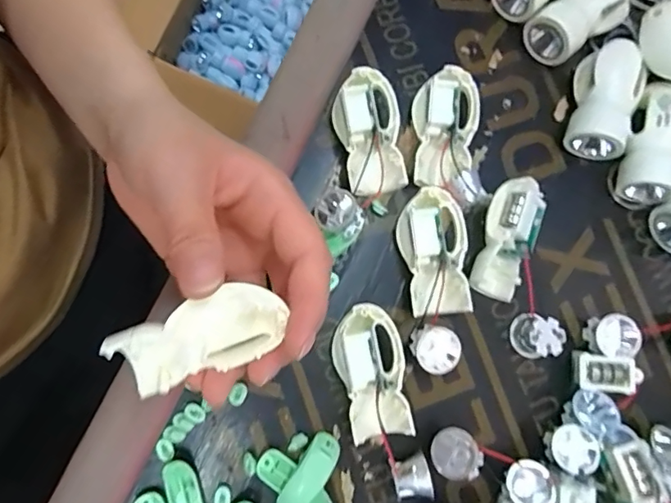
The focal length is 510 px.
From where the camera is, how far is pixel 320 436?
0.263m

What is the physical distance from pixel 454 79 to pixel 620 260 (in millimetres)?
141

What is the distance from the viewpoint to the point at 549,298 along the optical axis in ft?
0.984

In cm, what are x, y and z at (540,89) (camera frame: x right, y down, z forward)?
(12.2, -9.7, 31.8)

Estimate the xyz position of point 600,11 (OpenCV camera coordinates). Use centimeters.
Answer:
(14.7, -13.4, 29.8)

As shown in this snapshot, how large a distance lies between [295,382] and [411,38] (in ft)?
0.682

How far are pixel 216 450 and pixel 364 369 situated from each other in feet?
0.283

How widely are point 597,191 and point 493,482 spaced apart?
0.176 meters

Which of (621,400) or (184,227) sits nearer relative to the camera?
(184,227)

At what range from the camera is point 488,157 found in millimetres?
303

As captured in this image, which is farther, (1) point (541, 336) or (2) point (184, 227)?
(1) point (541, 336)

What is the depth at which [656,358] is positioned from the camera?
0.993 ft

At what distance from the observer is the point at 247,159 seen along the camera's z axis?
0.691 feet

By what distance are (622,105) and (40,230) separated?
35.0cm

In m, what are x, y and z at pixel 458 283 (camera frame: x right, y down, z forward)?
(0.064, 0.016, 0.274)

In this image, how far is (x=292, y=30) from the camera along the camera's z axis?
940 millimetres

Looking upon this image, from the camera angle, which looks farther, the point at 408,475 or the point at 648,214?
the point at 648,214

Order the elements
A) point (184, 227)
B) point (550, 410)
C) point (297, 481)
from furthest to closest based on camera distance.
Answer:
point (550, 410)
point (297, 481)
point (184, 227)

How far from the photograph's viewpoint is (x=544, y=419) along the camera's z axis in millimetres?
286

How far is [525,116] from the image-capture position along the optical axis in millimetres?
313

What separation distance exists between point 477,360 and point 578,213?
105mm

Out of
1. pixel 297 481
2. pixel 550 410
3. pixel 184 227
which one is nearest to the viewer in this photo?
pixel 184 227

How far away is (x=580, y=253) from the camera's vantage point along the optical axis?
30.4cm
